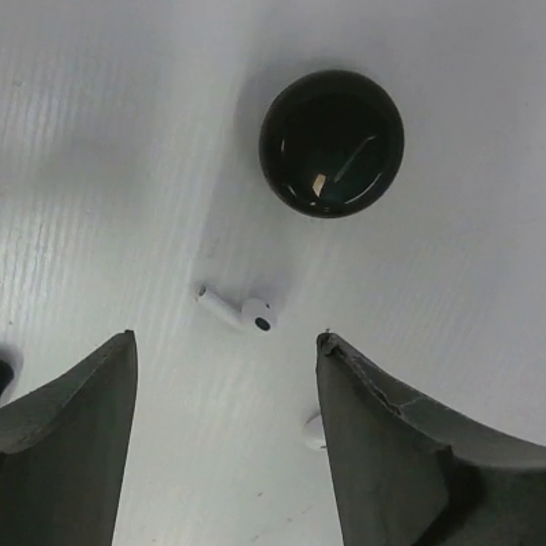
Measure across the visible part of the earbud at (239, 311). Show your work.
Actual size ~ 3.2 cm
Endpoints: (198, 303), (276, 319)
Apparent size = sqrt((276 - 198)**2 + (319 - 303)**2) = 80 px
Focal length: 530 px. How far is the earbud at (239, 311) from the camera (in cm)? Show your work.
Depth = focal length * actual size / apparent size = 530 * 3.2 / 80 = 21.2 cm
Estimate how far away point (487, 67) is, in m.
0.189
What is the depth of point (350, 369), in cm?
11.3
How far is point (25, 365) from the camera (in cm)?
21.3
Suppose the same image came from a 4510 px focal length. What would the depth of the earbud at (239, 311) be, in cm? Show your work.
Depth = focal length * actual size / apparent size = 4510 * 3.2 / 80 = 180.4 cm
